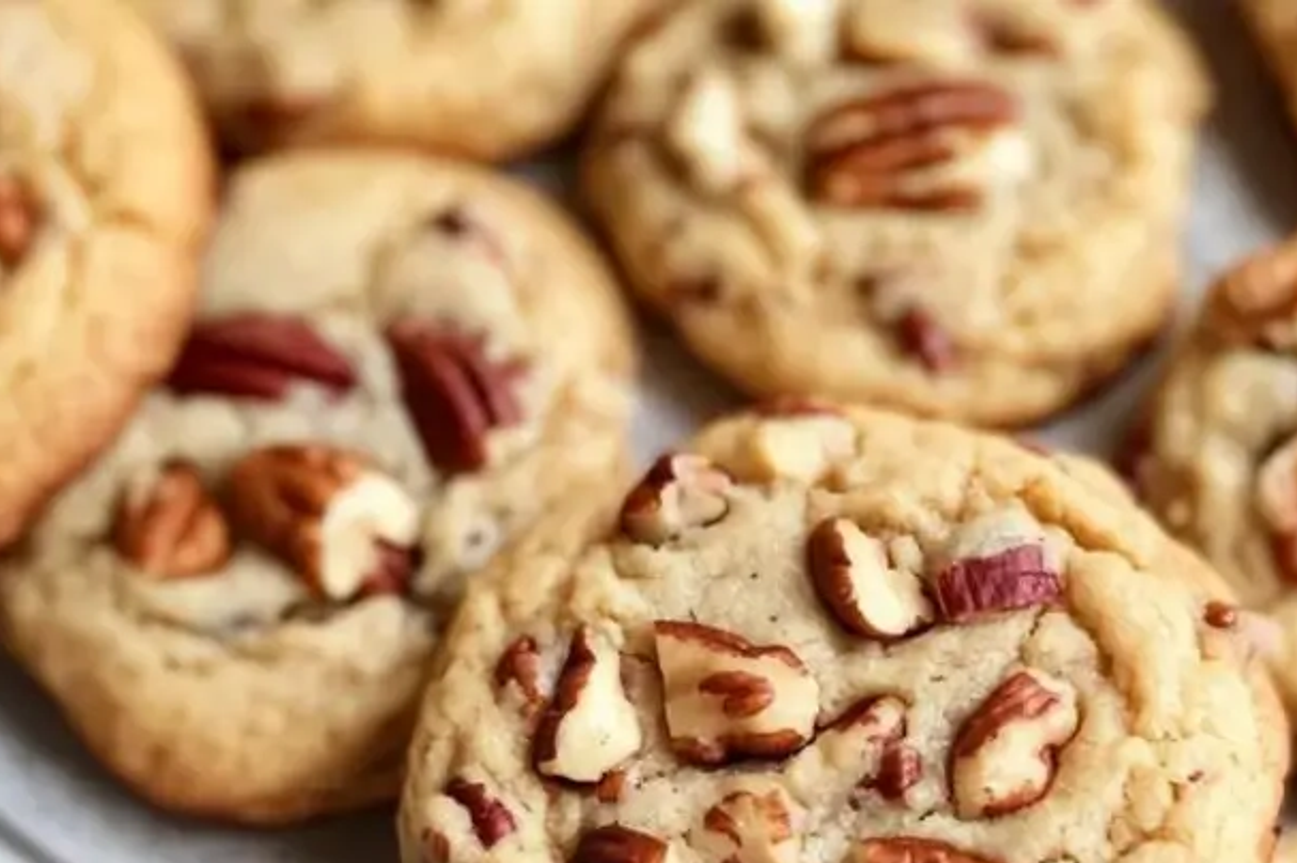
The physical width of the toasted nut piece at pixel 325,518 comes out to 0.012 metres.
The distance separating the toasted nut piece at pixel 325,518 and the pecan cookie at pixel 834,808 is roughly 0.059 metres.
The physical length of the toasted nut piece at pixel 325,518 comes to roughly 0.018 metres.
